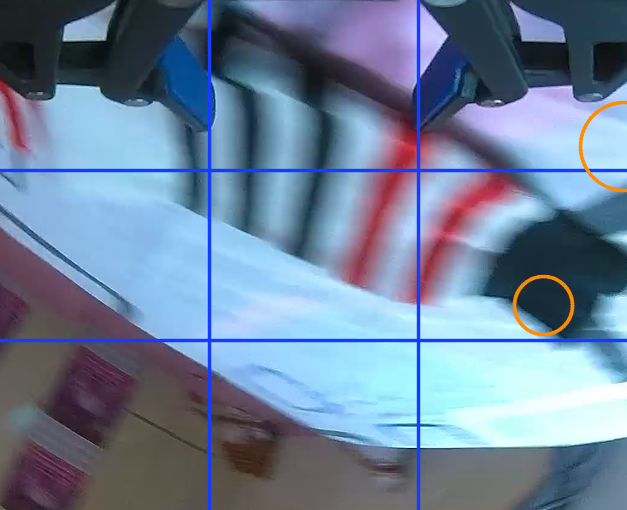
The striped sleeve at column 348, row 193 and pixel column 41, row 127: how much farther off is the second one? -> around 6.4 cm
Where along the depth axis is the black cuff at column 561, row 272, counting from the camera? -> around 19.3 cm
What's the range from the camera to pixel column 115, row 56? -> around 7.5 cm
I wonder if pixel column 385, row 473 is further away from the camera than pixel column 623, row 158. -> yep
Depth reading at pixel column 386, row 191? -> around 20.1 cm
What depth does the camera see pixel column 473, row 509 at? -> around 81.0 cm
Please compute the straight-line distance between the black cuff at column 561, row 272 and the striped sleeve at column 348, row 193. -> around 11.0 cm
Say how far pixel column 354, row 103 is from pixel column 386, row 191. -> around 4.6 cm
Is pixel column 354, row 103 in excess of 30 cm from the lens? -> nope
